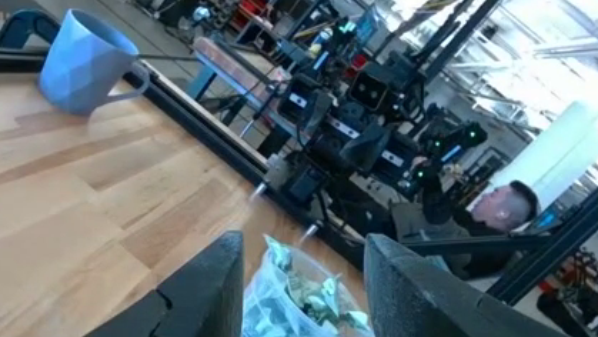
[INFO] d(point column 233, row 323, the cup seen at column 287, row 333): 248 mm
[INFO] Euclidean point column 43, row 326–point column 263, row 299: 150 mm
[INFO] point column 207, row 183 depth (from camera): 633 mm
